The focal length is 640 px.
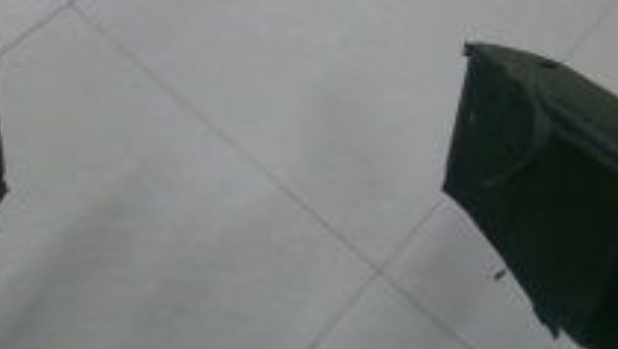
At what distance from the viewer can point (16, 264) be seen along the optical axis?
0.117 meters

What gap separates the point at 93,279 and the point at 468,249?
7.3cm

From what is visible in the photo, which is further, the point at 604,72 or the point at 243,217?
the point at 604,72

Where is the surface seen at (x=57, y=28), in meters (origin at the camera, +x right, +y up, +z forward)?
(-0.059, 0.035, 0.142)

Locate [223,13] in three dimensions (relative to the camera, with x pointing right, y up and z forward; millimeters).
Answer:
(-21, 39, 151)

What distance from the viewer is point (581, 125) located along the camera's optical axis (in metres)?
0.083

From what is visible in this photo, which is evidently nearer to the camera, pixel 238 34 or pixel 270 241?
pixel 270 241

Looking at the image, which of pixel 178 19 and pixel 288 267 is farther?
pixel 178 19

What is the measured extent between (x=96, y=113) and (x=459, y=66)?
83 millimetres

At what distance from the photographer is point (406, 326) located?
0.412 ft

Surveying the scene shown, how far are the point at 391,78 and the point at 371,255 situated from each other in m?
0.042

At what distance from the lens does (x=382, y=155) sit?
0.141m

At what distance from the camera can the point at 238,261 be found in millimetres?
126

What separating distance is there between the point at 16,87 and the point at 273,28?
0.200 feet

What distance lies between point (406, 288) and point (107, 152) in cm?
6.6

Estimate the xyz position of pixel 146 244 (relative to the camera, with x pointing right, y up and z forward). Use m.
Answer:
(-0.032, -0.014, 0.124)

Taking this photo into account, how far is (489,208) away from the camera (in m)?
0.101

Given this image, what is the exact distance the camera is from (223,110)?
0.140m

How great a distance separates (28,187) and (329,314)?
65 millimetres

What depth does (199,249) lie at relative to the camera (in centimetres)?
12.5

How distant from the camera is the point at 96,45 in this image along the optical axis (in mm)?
142
